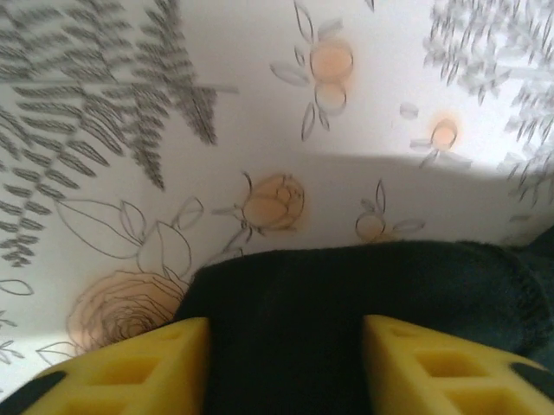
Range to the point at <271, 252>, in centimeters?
~10.5 centimeters
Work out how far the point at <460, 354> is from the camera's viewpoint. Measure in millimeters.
~70 millimeters
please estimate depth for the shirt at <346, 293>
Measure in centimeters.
~9.9 centimeters
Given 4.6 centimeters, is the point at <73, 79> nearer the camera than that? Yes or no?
No
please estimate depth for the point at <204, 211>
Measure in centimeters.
~9.9 centimeters
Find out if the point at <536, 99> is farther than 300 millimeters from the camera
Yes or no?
No
